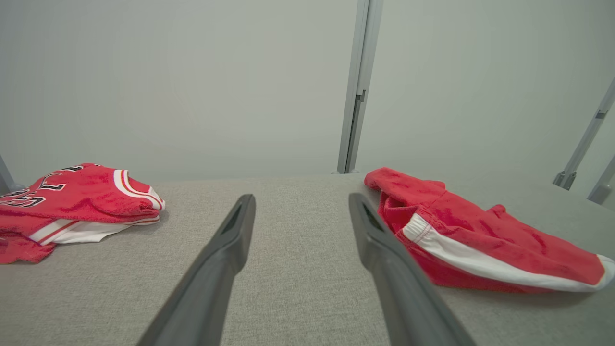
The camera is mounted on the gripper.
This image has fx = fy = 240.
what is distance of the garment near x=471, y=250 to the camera Approx. 0.211 meters.
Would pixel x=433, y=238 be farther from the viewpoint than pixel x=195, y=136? No.
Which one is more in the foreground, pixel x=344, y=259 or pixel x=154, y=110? Pixel x=344, y=259.
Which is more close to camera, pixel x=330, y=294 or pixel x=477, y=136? Pixel x=330, y=294.
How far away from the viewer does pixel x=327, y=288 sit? Approx. 0.224 meters.
